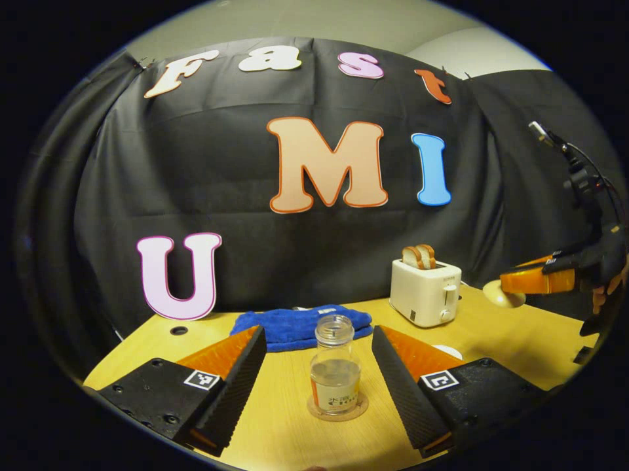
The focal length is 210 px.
the surface at (x=371, y=260) camera distance (meters) ... 0.632
camera-to-surface at (x=424, y=124) distance (meters) ... 0.598
depth of the surface at (x=390, y=194) (meters) ... 0.606
the surface at (x=168, y=142) camera distance (meters) ... 0.485
which farther the surface at (x=343, y=328) or the surface at (x=301, y=236) ... surface at (x=301, y=236)
